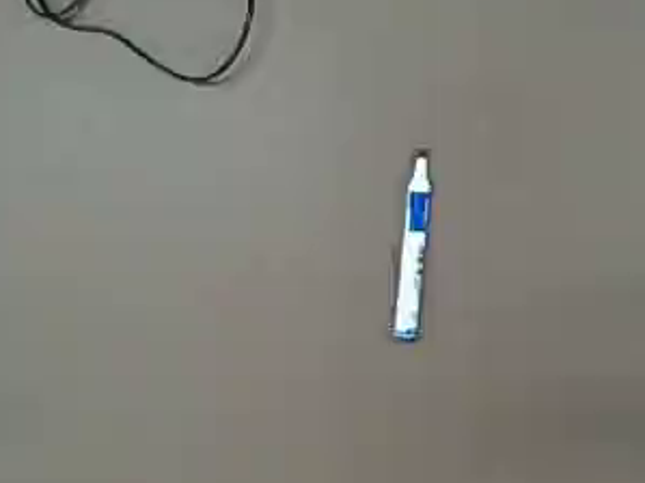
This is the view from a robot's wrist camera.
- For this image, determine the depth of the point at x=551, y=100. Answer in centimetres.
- I'd estimate 58.5 centimetres.
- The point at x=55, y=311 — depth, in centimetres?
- About 63.7 centimetres from the camera.
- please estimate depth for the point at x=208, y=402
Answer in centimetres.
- 62.6 centimetres, roughly.
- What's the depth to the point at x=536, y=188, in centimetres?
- I'd estimate 58.9 centimetres.
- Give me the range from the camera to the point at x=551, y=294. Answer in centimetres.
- 59.1 centimetres or so.
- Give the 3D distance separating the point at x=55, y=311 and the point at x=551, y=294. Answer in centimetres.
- Approximately 36.6 centimetres.
